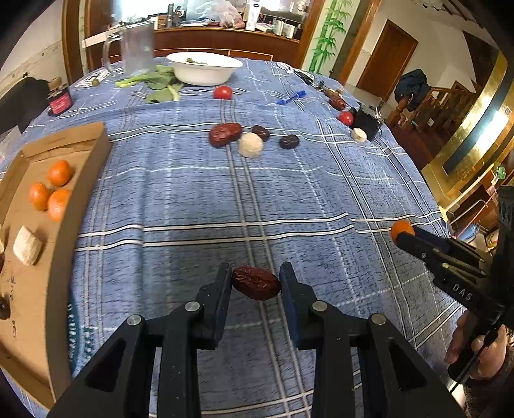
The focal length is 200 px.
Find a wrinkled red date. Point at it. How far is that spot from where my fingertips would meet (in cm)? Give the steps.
Where the fingertips would meet: pixel (255, 268), depth ≈ 13.1 cm
Wrinkled red date: pixel (257, 283), depth ≈ 10.6 cm
Forward = object depth − fingertip depth = 10.6 − 13.1 = -2.5 cm
Right of the fingertips ≈ 0.1 cm
Down from the fingertips ≈ 0.3 cm
Straight-line distance = √(forward² + right² + down²) = √((-2.5)² + 0.1² + 0.3²) = 2.5 cm
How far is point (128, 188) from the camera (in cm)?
17.0
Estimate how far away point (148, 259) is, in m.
0.142
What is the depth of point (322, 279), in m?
0.162
